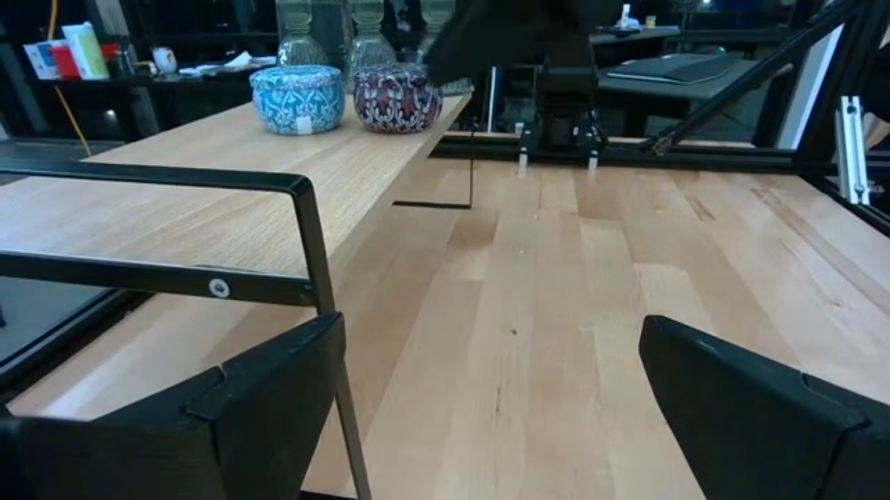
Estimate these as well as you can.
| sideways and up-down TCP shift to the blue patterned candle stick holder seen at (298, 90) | left by 5 in, then up by 2 in |
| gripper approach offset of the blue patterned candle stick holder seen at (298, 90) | 10 in |
